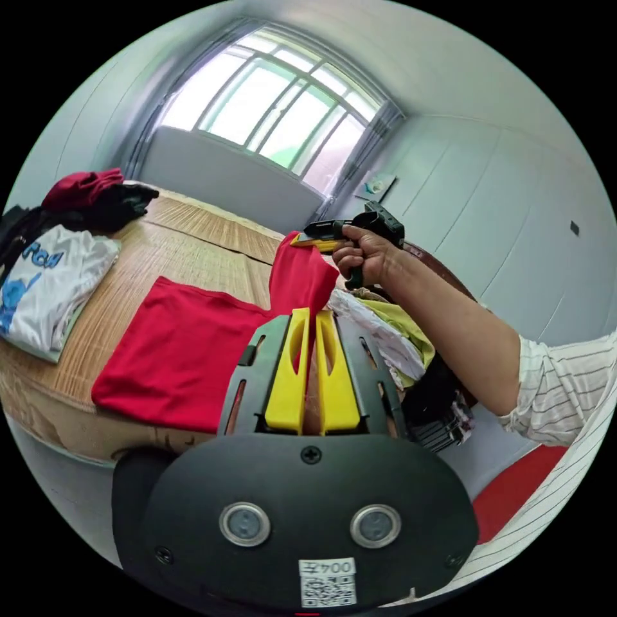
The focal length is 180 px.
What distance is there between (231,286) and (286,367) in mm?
563

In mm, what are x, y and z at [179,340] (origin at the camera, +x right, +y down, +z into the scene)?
(-254, 51, 296)

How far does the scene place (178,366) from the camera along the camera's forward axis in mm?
257

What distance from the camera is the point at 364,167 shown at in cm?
215.8

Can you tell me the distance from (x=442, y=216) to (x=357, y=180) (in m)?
1.520

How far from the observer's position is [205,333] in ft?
1.148

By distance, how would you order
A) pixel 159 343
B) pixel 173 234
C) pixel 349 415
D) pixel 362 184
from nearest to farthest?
pixel 349 415 < pixel 159 343 < pixel 173 234 < pixel 362 184

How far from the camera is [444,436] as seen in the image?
0.726m

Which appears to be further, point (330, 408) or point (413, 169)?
point (413, 169)

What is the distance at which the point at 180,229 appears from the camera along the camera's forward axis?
2.213ft

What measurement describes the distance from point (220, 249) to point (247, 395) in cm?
84.0

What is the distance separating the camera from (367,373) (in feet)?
0.256

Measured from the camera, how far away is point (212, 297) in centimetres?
44.4

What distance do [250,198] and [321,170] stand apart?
45.05 inches

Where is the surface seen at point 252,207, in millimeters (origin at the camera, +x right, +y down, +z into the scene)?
(-766, -1404, 2081)

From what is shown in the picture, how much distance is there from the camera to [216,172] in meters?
1.609

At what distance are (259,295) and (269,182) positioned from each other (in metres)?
2.153

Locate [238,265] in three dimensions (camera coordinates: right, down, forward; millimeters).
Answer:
(-305, -206, 715)

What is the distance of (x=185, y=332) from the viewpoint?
0.317m

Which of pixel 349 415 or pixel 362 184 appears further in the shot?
pixel 362 184

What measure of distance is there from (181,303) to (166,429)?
0.920 ft

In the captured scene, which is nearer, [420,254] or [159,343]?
[159,343]

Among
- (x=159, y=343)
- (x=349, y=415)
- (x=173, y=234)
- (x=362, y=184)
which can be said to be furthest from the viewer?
(x=362, y=184)
